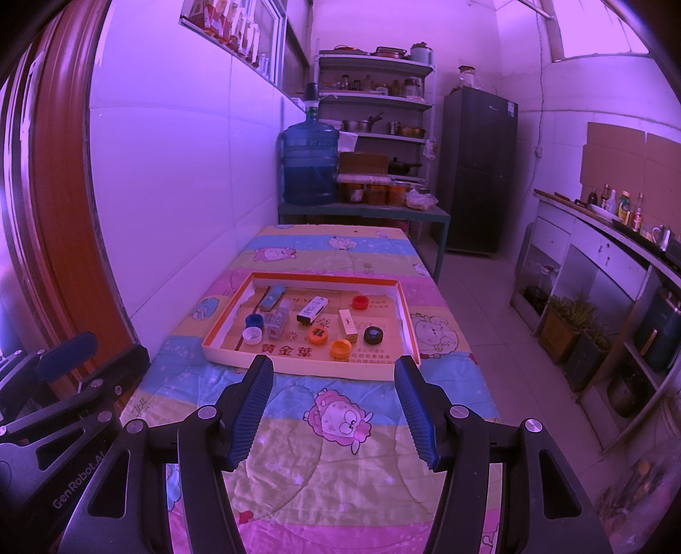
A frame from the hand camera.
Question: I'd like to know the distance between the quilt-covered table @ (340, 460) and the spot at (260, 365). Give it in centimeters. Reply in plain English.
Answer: They're about 19.9 cm apart.

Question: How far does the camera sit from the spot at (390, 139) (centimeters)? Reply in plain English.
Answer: Roughly 197.6 cm.

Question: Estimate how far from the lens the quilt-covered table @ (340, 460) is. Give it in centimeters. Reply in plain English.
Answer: Close to 23.6 cm.

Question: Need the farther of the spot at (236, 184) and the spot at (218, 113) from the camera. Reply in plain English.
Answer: Probably the spot at (236, 184).

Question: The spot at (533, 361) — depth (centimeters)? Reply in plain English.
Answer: Its depth is about 101.7 cm.

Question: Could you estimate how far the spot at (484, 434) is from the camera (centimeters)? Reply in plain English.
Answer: 6.3 cm from the camera.

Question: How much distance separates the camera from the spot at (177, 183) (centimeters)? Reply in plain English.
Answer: It's roughly 38.6 cm from the lens.

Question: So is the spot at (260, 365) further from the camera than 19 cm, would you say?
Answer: no

